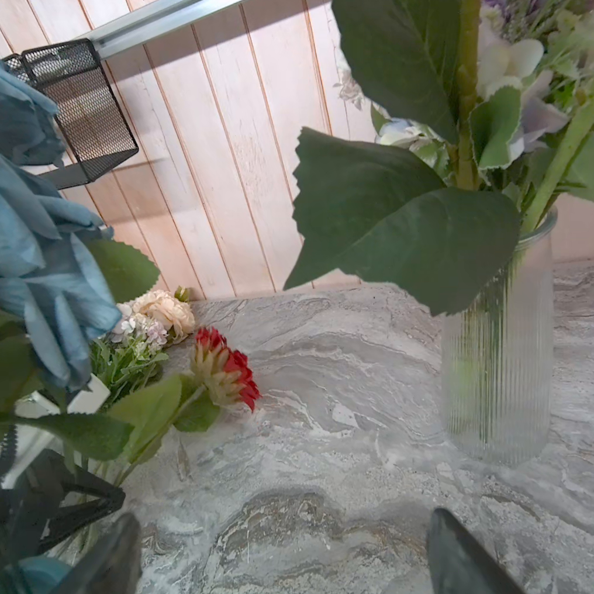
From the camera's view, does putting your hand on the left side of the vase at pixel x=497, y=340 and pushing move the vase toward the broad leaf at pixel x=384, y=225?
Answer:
no
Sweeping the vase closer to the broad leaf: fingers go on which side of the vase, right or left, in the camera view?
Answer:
right
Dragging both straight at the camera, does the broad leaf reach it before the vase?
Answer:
yes
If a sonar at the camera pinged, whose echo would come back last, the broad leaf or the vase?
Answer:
the vase
